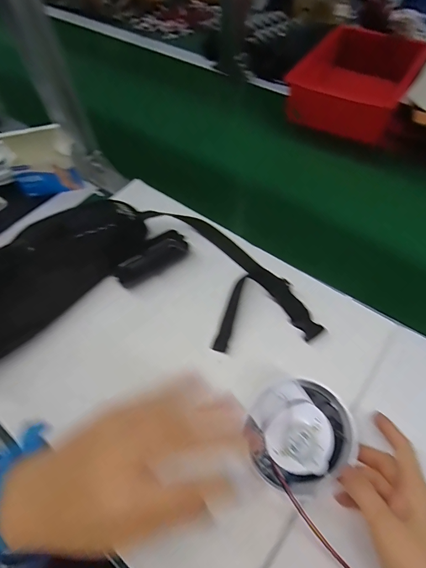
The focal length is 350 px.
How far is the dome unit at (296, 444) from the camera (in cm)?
34.2
